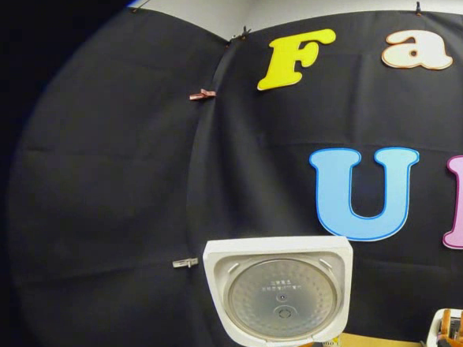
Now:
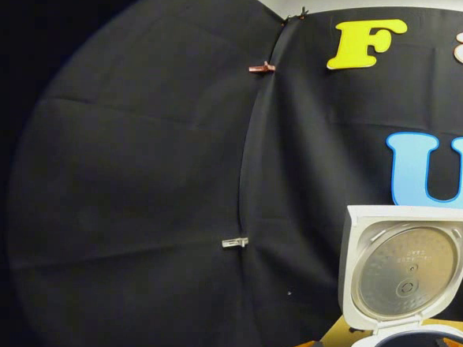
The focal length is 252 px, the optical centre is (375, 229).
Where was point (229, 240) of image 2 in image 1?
[179, 261]
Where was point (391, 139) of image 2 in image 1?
[314, 158]
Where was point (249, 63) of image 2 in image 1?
[190, 92]
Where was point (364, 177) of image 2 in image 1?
[293, 198]
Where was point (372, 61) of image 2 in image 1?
[298, 77]
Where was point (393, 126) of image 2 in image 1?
[316, 143]
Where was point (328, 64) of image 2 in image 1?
[258, 85]
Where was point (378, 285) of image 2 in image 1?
[252, 311]
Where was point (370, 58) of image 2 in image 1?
[296, 74]
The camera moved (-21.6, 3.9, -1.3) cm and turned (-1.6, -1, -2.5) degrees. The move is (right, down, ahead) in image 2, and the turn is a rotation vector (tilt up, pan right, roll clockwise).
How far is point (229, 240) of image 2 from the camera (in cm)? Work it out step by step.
Same point in image 1: (179, 261)
Lens distortion: too large to triangulate
Depth by eye ~ 74.8 cm
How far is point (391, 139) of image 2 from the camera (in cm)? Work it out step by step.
Same point in image 1: (314, 158)
Lens distortion: too large to triangulate
Depth by eye ~ 74.2 cm
